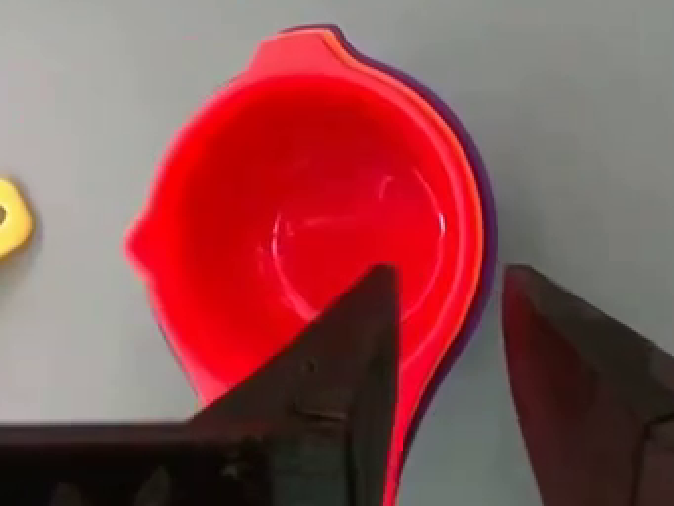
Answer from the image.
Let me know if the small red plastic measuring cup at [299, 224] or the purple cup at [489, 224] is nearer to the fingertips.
the purple cup
